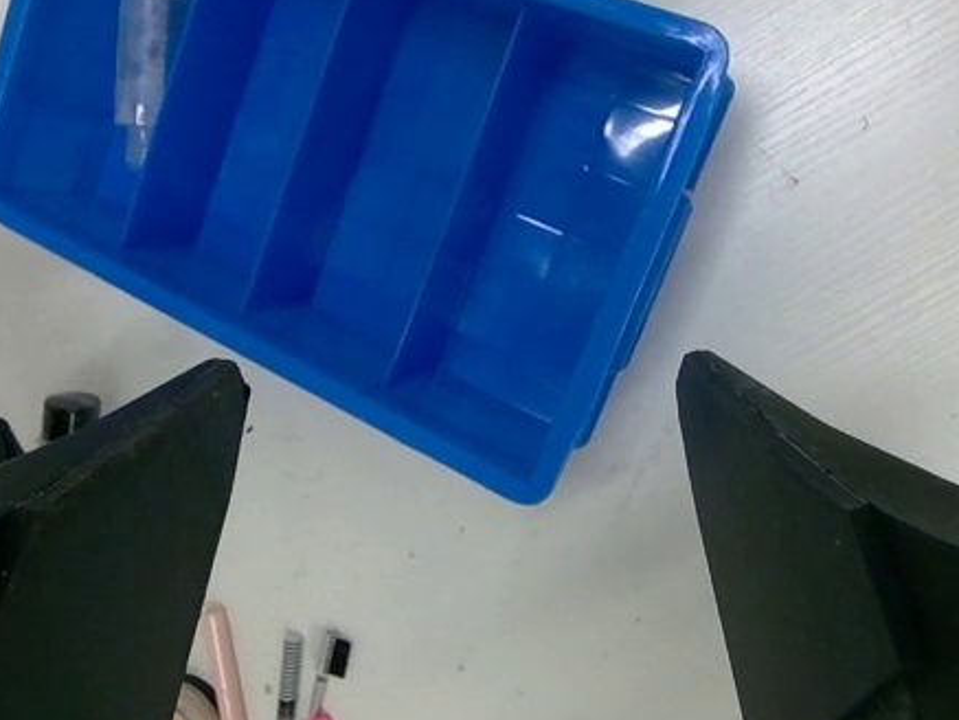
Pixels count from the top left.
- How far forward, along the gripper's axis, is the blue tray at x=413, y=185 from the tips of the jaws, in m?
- Still 0.232 m.
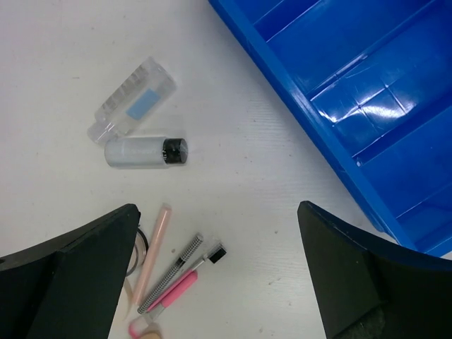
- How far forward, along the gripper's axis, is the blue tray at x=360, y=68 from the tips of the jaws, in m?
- Still 0.191 m.
